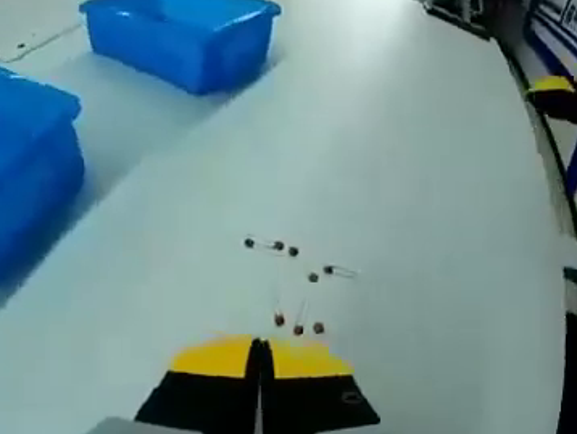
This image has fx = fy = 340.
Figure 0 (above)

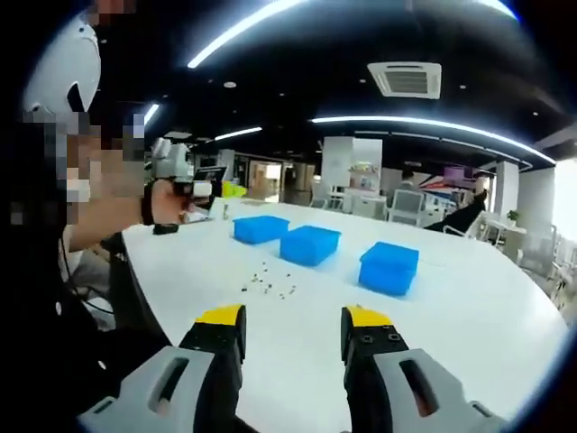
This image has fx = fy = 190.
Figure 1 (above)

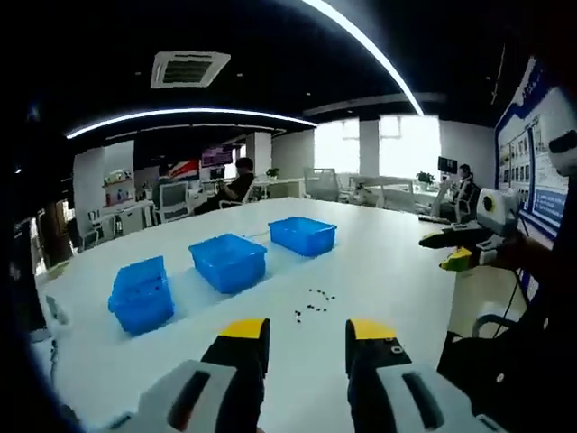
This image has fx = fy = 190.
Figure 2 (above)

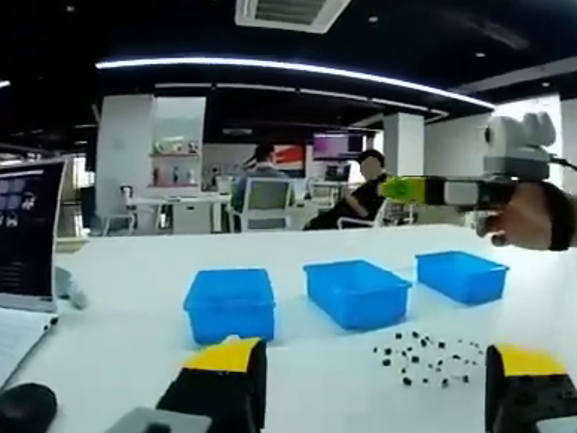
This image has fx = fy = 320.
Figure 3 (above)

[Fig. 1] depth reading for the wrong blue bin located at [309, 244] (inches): 17.2
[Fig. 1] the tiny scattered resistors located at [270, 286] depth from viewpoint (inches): 13.3
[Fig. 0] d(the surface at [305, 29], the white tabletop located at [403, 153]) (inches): 8.8
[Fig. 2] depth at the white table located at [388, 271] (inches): 14.3
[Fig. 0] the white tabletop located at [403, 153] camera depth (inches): 10.1
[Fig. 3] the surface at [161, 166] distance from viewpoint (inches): 153.2
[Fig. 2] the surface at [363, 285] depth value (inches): 12.7
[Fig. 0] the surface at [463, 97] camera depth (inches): 13.9
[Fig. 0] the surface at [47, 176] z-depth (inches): 5.8
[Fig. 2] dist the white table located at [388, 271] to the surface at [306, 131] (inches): 204.1
